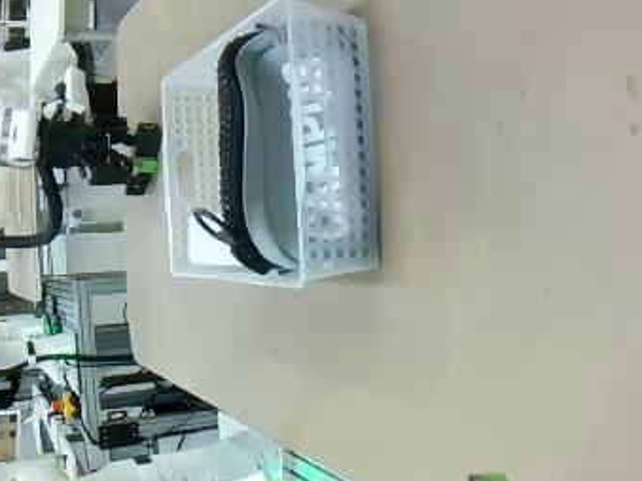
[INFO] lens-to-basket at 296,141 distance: 47 cm
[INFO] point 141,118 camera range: 103 cm
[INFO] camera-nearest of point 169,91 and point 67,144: point 169,91
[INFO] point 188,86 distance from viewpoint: 71 cm
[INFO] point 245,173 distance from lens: 50 cm
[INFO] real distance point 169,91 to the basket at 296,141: 29 cm
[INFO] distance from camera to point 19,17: 506 cm
